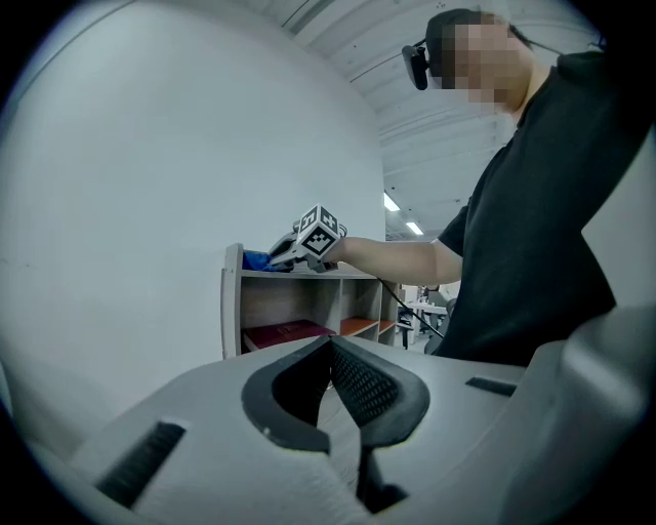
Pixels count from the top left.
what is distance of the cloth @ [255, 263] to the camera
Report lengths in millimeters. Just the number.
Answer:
347
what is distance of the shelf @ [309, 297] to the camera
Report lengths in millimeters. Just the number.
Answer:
557
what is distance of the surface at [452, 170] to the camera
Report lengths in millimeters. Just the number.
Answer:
1823
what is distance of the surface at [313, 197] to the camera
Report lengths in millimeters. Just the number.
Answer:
593
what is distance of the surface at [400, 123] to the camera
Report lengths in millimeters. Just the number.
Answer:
1281
